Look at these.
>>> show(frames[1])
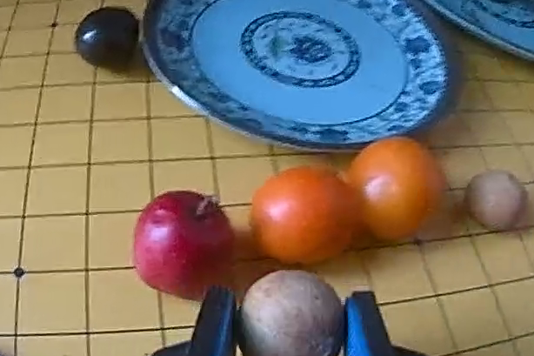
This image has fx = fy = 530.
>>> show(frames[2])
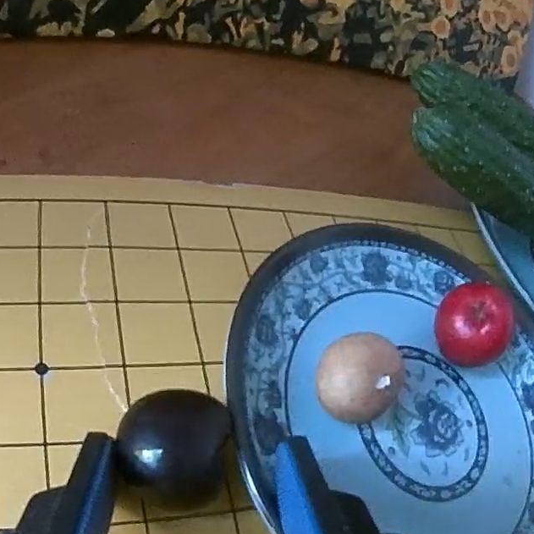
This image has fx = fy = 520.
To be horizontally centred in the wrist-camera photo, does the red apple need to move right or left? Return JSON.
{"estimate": "left"}

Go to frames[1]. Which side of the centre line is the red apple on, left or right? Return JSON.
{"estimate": "left"}

